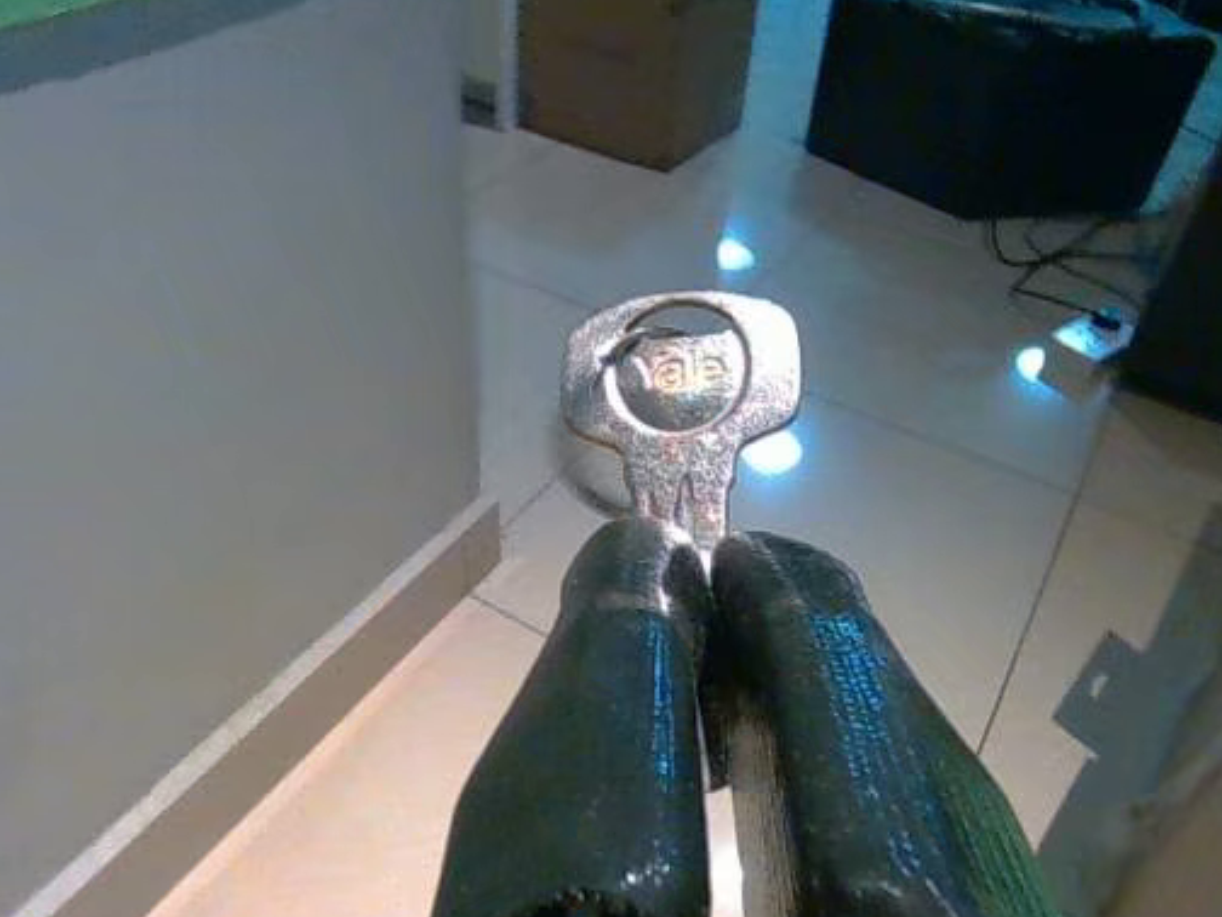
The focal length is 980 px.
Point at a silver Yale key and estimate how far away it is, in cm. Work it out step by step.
Pixel: (672, 399)
Opposite edges: (572, 332), (755, 438)
Apparent span = sqrt((755 - 572)**2 + (438 - 332)**2) = 211 px
True span ~ 2.8 cm
Depth = focal length * true span / apparent span = 980 * 2.8 / 211 = 13.0 cm
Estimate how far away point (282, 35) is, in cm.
55.4
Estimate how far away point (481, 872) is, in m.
0.06
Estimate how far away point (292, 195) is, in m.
0.61
